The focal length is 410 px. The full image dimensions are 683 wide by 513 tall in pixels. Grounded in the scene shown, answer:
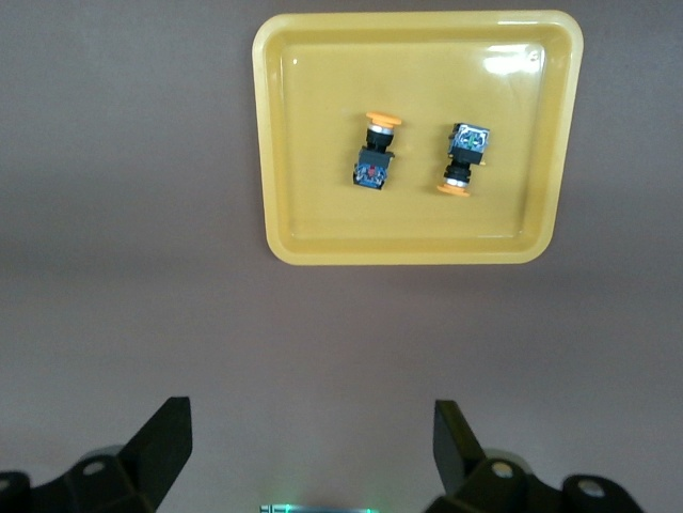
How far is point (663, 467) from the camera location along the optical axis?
62.7 cm

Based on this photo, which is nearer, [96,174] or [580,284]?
[96,174]

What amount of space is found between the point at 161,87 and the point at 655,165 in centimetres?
57.3

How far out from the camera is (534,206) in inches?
19.22

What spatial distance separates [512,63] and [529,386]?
42.2cm

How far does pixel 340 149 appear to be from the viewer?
47.7 centimetres

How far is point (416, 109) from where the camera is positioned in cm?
46.2

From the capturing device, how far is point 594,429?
0.605 meters

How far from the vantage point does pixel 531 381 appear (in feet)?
1.895

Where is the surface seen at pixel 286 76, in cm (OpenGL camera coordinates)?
(-6.3, 19.9, -45.0)

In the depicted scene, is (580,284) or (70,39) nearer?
(70,39)

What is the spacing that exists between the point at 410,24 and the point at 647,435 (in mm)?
659

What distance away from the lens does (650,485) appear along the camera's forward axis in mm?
639

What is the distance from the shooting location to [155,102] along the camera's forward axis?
18.13 inches

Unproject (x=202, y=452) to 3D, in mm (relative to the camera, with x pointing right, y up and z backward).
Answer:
(-217, -297, -627)

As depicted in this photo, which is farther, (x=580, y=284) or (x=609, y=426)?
(x=609, y=426)

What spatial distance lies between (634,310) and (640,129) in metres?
0.232

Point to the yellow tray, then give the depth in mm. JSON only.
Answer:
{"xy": [281, 229], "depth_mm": 492}
